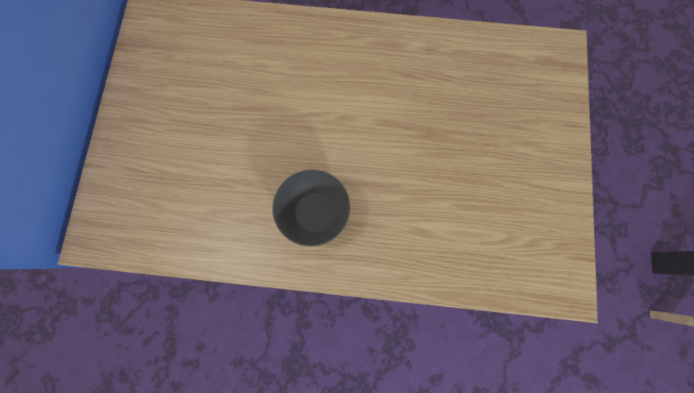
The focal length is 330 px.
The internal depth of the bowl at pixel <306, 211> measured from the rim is 6.7 cm.
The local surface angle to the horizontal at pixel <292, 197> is 57°.
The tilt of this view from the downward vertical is 11°.
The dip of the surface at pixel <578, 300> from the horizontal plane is 0°.
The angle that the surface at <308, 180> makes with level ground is 66°.
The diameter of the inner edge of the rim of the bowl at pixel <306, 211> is 13.5 cm.
